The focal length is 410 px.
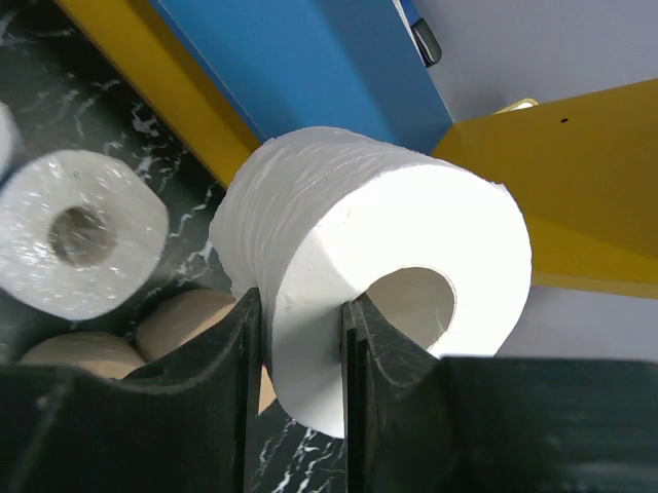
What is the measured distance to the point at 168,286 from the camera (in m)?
0.406

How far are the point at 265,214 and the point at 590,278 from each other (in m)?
0.189

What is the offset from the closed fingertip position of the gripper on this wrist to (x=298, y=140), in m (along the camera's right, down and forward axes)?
(-0.005, -0.062, 0.017)

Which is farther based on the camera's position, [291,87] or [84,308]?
[291,87]

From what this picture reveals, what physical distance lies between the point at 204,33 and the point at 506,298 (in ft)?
0.832

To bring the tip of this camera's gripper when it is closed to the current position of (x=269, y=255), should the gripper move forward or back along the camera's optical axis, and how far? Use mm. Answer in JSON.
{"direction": "back", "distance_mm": 18}

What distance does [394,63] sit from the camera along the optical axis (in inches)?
15.11

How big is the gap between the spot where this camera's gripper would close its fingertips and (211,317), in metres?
0.201

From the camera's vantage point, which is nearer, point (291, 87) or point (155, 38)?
point (291, 87)

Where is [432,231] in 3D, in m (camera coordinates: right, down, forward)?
(0.033, -0.006, 0.131)

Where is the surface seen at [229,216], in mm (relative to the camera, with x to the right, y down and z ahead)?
(-42, -14, 171)

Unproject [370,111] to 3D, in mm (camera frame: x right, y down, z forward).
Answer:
(37, -127, 369)

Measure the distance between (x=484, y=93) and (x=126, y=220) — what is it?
563mm

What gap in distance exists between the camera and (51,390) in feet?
0.104

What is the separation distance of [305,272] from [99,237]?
21.2 cm

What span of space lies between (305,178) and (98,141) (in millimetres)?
307

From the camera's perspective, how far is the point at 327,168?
5.36 inches

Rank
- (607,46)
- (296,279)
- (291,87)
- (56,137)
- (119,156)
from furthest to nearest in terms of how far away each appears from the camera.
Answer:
1. (607,46)
2. (119,156)
3. (56,137)
4. (291,87)
5. (296,279)

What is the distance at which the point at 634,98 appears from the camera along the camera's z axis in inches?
12.00

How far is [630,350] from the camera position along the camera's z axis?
21.33 inches

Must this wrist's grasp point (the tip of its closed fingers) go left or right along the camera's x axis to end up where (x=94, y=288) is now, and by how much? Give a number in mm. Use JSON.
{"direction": "left", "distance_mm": 150}

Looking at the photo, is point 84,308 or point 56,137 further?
point 56,137

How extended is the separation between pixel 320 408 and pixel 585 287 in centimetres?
17.7

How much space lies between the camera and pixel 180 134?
15.54 inches

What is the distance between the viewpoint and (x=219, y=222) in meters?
0.182

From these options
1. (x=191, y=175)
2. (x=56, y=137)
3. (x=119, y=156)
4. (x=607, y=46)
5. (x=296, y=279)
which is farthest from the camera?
(x=607, y=46)

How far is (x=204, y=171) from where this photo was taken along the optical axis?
1.386 feet
